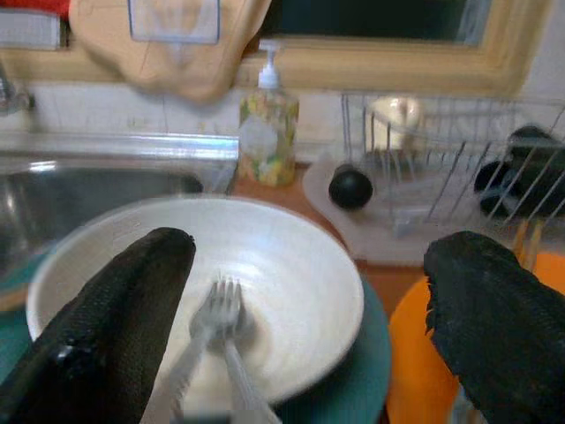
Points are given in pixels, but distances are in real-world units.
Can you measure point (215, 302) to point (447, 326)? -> 18.0cm.
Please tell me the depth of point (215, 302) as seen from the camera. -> 24.0cm.
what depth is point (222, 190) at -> 47.1cm.
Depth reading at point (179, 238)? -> 9.4cm.
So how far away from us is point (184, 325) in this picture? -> 22.9cm.
